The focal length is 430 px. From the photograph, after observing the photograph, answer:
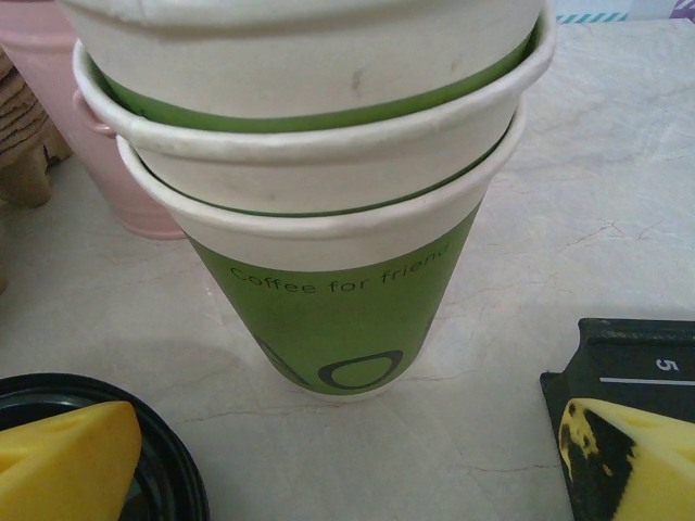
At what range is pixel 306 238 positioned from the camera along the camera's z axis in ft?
0.233

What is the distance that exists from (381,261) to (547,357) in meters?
0.120

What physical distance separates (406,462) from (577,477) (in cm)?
6.9

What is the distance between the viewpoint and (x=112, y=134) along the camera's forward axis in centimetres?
17.0

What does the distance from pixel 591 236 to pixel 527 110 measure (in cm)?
11.2

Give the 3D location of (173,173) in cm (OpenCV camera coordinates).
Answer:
(-2.7, -1.4, 6.9)

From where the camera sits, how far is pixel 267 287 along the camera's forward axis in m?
0.090

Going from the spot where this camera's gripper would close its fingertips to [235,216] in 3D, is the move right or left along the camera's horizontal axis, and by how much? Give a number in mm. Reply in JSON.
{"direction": "left", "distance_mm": 19}

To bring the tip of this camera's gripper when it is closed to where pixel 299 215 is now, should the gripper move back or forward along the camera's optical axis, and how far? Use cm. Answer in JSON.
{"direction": "back", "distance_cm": 2.3}

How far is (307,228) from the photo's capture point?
0.068 m

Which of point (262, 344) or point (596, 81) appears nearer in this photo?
point (262, 344)

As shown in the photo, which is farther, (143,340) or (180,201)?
(143,340)

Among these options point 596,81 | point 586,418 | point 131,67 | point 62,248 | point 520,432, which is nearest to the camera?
point 131,67

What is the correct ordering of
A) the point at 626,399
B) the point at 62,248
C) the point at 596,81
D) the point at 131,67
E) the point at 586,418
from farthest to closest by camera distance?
the point at 596,81
the point at 62,248
the point at 626,399
the point at 586,418
the point at 131,67

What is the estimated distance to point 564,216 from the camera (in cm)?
21.6

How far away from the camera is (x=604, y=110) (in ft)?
0.894

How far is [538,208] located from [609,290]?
0.055 meters

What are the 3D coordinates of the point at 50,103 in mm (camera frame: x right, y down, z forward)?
(-118, -64, 171)

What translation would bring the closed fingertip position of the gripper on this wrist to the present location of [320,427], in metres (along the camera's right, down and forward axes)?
(-0.009, 0.025, 0.063)

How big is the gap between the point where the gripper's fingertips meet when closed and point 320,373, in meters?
0.040

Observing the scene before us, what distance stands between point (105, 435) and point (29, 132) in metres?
0.191

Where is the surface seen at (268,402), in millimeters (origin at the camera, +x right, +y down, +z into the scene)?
(-28, 54, 163)

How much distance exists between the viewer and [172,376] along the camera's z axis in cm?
17.2

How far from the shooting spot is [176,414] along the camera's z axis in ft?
0.531

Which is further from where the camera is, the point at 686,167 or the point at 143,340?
the point at 686,167

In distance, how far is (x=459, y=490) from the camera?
140mm
